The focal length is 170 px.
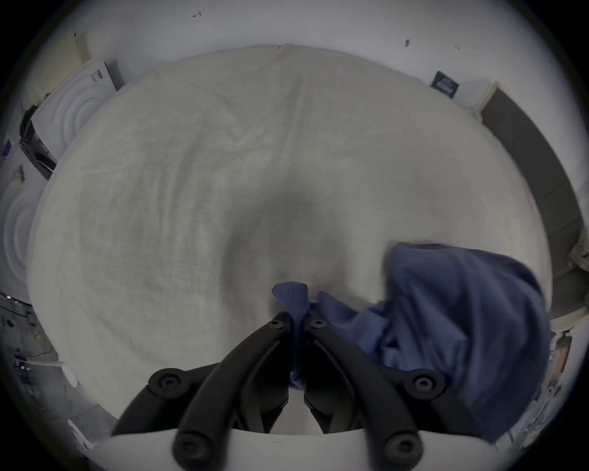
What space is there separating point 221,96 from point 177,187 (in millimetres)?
190

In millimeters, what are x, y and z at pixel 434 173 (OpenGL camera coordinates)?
(202, 91, -189)

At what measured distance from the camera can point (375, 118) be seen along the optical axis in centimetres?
21.3

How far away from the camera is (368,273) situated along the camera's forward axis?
136 mm

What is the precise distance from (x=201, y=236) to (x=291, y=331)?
0.335 ft

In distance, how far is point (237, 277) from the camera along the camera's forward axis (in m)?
0.125

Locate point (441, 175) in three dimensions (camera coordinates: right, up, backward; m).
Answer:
(0.218, 0.091, -0.190)

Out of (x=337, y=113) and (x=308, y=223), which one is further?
(x=337, y=113)

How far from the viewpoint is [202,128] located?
0.175m

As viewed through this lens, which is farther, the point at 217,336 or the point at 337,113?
the point at 337,113

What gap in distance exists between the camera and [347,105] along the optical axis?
21.7 centimetres

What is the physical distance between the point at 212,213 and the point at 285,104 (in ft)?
0.613

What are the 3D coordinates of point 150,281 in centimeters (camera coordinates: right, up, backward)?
(-12.6, -4.0, -11.4)

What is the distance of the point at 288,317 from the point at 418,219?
16.6cm

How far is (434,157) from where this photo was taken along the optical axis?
0.664 ft

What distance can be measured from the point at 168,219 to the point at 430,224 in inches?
10.69

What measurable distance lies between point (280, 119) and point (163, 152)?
0.154 m

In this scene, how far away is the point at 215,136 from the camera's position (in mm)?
170

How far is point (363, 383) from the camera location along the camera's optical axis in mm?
43

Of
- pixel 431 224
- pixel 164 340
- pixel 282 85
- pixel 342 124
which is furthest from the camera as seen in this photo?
pixel 282 85

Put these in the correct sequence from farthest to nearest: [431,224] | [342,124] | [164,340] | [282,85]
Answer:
1. [282,85]
2. [342,124]
3. [431,224]
4. [164,340]

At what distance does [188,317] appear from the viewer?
11.0 cm

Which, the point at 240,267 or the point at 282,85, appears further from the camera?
the point at 282,85
